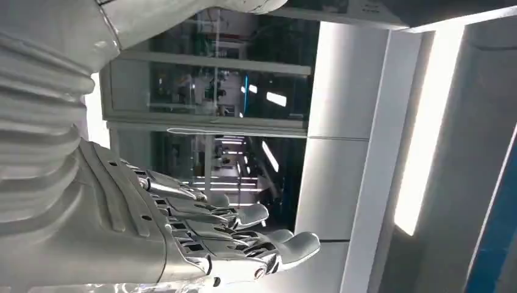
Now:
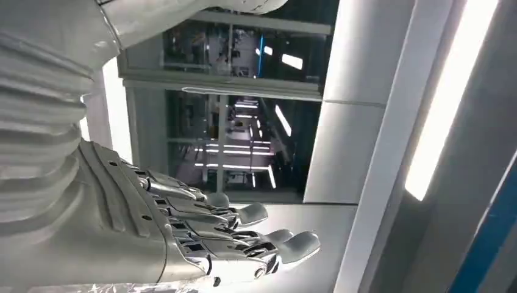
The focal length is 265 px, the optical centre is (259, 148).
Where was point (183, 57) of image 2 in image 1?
[169, 98]
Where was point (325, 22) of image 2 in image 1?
[306, 64]
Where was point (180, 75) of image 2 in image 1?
[166, 116]
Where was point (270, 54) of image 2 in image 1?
[255, 92]
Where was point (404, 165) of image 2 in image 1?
[392, 197]
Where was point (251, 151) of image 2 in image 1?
[239, 188]
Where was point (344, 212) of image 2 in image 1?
[336, 249]
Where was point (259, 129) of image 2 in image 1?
[246, 165]
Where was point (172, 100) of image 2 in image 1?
[158, 140]
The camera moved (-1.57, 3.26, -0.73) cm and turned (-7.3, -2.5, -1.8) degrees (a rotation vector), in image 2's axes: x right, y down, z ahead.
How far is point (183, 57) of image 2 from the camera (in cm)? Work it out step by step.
In image 1: (169, 98)
Lens distortion: small
With the camera's turn undone = (169, 98) rotated by (7.3, 2.5, 1.8) degrees = (181, 60)
Disparity in y = 60 - 57 = 3 px, too small to triangulate
Estimated depth ≈ 262.2 cm
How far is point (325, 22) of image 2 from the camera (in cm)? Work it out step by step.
In image 1: (306, 64)
Lens distortion: small
With the camera's turn undone = (306, 64) rotated by (7.3, 2.5, 1.8) degrees = (324, 26)
Disparity in y = 26 - 22 = 4 px, too small to triangulate
Estimated depth ≈ 249.7 cm
